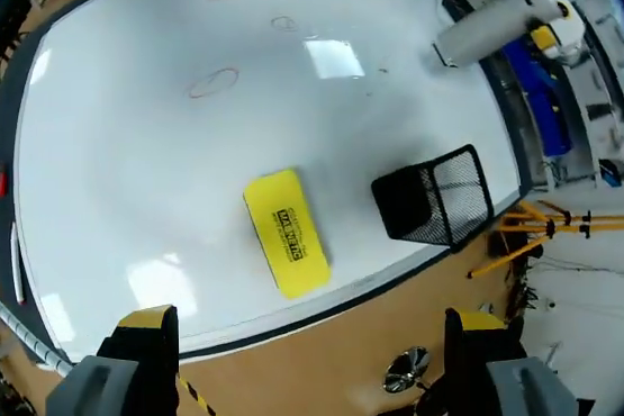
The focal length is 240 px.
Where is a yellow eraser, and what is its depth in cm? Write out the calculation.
Location: (274, 197)
Edge pixels: (266, 175), (307, 292)
Span in the image = √((307 − 266)² + (292 − 175)²) = 124 px
Physical span ≈ 11.0 cm
Distance = focal length × physical span ÷ span in the image = 240 × 11.0 ÷ 124 = 21.3 cm
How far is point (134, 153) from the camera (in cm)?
18.7
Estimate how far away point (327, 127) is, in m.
0.247
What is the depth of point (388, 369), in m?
1.166
